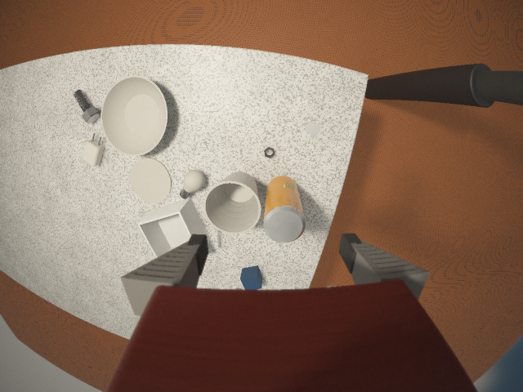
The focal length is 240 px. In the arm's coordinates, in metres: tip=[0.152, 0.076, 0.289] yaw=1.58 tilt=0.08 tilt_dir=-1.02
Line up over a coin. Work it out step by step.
Coin: pixel (312, 128)
Spot straight below the gripper: (275, 151)
Gap right in the image: about 0.059 m
Gap up in the image: about 0.040 m
Image right, in the arm's axes = (cos(yaw), sin(yaw)) = (cos(1.58), sin(1.58)) = (-0.009, 1.000)
Image up, in the arm's axes = (-sin(yaw), cos(yaw)) = (-1.000, -0.009)
Move = gap right * image right + gap up * image up = 0.059 * (-0.009, 1.000) + 0.040 * (-1.000, -0.009) = (-0.041, 0.059) m
Target = tip + move = (0.152, 0.076) + (-0.041, 0.059) = (0.111, 0.135) m
Length of the move = sqrt((-0.041)^2 + 0.059^2) = 0.072 m
Lined up to begin with (within 0.02 m)? 0.072 >= 0.02, so no
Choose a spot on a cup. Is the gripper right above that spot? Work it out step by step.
Cup: pixel (233, 204)
Spot straight below the gripper: (275, 151)
Gap right in the image: about -0.070 m
Gap up in the image: about -0.091 m
Image right, in the arm's axes = (cos(yaw), sin(yaw)) = (cos(1.58), sin(1.58)) = (-0.009, 1.000)
Image up, in the arm's axes = (-sin(yaw), cos(yaw)) = (-1.000, -0.009)
Move = gap right * image right + gap up * image up = -0.070 * (-0.009, 1.000) + (-0.091) * (-1.000, -0.009) = (0.092, -0.069) m
Target = tip + move = (0.152, 0.076) + (0.092, -0.069) = (0.244, 0.007) m
Length of the move = sqrt(0.092^2 + (-0.069)^2) = 0.115 m
Lined up (within 0.02 m)? 0.115 >= 0.02, so no
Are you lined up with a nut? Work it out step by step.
Nut: pixel (267, 155)
Spot straight below the gripper: (275, 151)
Gap right in the image: about -0.013 m
Gap up in the image: about -0.006 m
Image right, in the arm's axes = (cos(yaw), sin(yaw)) = (cos(1.58), sin(1.58)) = (-0.009, 1.000)
Image up, in the arm's axes = (-sin(yaw), cos(yaw)) = (-1.000, -0.009)
Move = gap right * image right + gap up * image up = -0.013 * (-0.009, 1.000) + (-0.006) * (-1.000, -0.009) = (0.006, -0.013) m
Target = tip + move = (0.152, 0.076) + (0.006, -0.013) = (0.158, 0.063) m
Length of the move = sqrt(0.006^2 + (-0.013)^2) = 0.014 m
Lined up (within 0.02 m)? 0.014 < 0.02, so yes
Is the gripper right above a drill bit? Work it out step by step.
Drill bit: pixel (219, 239)
Spot straight below the gripper: (275, 151)
Gap right in the image: about -0.103 m
Gap up in the image: about -0.171 m
Image right, in the arm's axes = (cos(yaw), sin(yaw)) = (cos(1.58), sin(1.58)) = (-0.009, 1.000)
Image up, in the arm's axes = (-sin(yaw), cos(yaw)) = (-1.000, -0.009)
Move = gap right * image right + gap up * image up = -0.103 * (-0.009, 1.000) + (-0.171) * (-1.000, -0.009) = (0.172, -0.101) m
Target = tip + move = (0.152, 0.076) + (0.172, -0.101) = (0.324, -0.025) m
Length of the move = sqrt(0.172^2 + (-0.101)^2) = 0.199 m
Lined up (within 0.02 m)? 0.199 >= 0.02, so no
